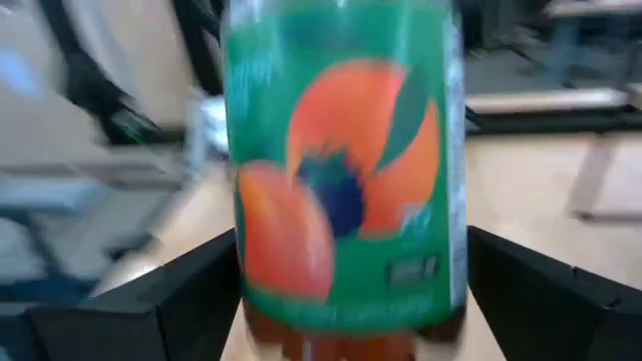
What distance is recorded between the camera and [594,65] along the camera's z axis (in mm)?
2844

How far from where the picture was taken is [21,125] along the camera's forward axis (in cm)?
213.0

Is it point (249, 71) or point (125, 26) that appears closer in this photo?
point (249, 71)

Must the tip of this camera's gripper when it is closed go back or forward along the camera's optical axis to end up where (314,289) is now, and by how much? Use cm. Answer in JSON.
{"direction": "back", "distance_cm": 3.8}

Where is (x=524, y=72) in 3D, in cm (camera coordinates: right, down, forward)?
(184.4, -100.2, 293.5)

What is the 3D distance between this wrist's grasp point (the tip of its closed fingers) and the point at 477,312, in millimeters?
227

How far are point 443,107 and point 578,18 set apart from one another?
2742 mm

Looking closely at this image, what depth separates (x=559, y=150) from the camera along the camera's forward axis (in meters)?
0.466

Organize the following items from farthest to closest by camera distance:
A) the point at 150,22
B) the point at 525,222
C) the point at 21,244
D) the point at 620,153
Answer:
the point at 150,22, the point at 21,244, the point at 620,153, the point at 525,222

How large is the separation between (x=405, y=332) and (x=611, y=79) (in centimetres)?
350.2

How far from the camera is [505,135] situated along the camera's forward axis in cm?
51.8

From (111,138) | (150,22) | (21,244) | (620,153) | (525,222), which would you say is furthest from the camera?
(150,22)

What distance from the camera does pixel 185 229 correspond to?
1.401 ft

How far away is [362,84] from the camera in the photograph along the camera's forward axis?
0.066 metres

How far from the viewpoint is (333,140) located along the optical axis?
0.068 metres

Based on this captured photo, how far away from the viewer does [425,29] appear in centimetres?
6.8

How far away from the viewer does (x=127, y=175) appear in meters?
2.353

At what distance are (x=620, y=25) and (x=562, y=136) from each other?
3293 mm

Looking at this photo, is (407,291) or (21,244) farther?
(21,244)

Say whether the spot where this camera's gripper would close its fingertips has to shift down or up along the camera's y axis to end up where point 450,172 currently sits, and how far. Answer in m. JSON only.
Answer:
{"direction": "up", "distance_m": 0.021}

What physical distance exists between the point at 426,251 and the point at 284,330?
0.038 m

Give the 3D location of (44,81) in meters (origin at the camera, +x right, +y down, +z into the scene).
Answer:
(-1.697, -0.615, 1.960)

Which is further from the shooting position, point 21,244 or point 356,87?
point 21,244

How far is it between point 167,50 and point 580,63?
3.435 meters

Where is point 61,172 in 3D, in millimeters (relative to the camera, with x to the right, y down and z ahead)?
(-1893, -68, 2329)

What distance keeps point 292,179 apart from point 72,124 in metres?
2.643

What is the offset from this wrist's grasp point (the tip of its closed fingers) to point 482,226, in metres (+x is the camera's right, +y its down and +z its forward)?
(0.167, 0.030, 0.251)
